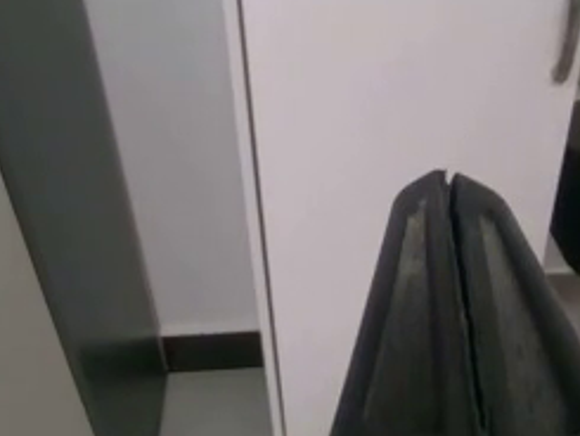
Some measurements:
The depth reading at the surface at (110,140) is 89.6 cm.
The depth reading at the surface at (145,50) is 85.0 cm.
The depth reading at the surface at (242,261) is 101.7 cm.
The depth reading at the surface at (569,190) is 81.8 cm.
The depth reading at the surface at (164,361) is 109.5 cm.
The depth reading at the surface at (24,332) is 72.1 cm.
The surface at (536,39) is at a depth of 54.5 cm.
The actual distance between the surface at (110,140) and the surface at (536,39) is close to 51.4 cm.
